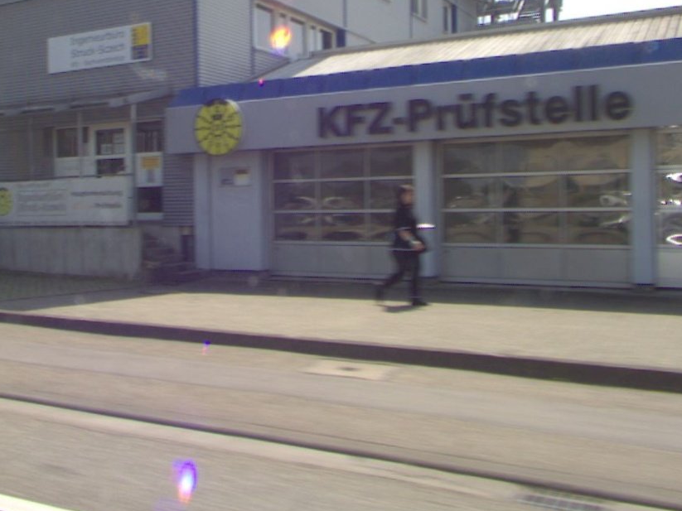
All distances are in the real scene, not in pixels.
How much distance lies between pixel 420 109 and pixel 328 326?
19.2ft

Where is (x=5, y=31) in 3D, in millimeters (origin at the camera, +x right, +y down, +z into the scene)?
(-8166, -5227, 18682)

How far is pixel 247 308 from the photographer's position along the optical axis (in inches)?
461

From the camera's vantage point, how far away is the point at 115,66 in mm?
17430

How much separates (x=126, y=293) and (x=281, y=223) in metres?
6.45

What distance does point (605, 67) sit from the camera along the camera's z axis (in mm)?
13188

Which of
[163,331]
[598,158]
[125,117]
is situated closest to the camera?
[163,331]

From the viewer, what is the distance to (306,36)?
2202 centimetres

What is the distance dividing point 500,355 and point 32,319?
17.0ft

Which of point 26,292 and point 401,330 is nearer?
point 401,330

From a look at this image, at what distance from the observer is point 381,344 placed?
8512 mm

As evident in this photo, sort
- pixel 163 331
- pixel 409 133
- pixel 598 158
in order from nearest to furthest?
pixel 163 331 < pixel 409 133 < pixel 598 158

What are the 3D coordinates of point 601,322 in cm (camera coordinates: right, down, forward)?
(310, 77, 1049)

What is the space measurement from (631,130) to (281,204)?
874 cm

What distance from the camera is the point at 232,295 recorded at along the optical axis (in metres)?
13.8

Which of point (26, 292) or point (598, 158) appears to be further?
point (598, 158)

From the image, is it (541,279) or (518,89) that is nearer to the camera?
(518,89)

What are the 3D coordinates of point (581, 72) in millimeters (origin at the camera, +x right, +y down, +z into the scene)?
(3731, -2792, 13326)

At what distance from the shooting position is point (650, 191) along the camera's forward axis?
13461 mm

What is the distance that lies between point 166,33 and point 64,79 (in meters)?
2.97

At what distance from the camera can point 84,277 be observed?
16083mm

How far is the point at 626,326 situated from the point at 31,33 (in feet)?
48.2

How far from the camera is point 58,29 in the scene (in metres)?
18.1
